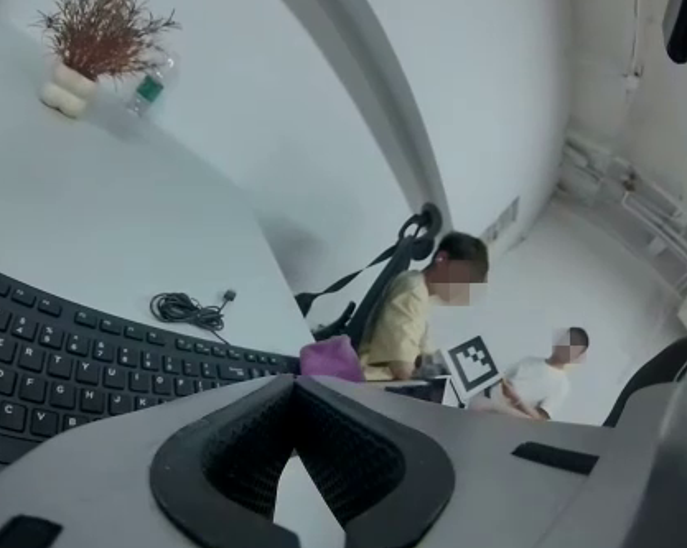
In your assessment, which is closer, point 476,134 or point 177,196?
point 177,196

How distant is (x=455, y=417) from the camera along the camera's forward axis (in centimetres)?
7.6

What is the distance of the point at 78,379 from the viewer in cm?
9.7

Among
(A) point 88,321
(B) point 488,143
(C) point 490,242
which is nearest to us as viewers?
(A) point 88,321

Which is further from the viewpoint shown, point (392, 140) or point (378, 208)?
point (378, 208)

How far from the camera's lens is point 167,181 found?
40.5 centimetres

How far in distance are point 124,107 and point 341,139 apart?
83.2 centimetres

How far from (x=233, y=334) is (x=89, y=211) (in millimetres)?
237

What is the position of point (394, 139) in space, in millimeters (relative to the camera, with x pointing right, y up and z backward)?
(273, 657, -1143)

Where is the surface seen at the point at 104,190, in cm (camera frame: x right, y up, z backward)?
(-31.9, 11.3, -22.8)

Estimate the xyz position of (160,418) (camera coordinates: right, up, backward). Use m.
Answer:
(-0.054, -0.047, -0.058)

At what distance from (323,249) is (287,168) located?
552mm

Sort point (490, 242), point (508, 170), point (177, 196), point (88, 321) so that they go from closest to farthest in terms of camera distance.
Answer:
point (88, 321), point (177, 196), point (508, 170), point (490, 242)

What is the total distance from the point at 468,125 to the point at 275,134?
0.987 metres

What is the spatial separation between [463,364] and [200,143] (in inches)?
36.55

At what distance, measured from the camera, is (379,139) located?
1.097 meters

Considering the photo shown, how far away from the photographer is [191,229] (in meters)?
0.374

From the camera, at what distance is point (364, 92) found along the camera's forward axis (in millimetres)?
900

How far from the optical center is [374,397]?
0.308 feet

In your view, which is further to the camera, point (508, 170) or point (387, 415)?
point (508, 170)

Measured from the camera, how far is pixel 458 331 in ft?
8.765

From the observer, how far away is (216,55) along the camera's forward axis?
0.533m

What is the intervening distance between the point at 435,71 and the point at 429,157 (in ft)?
1.410
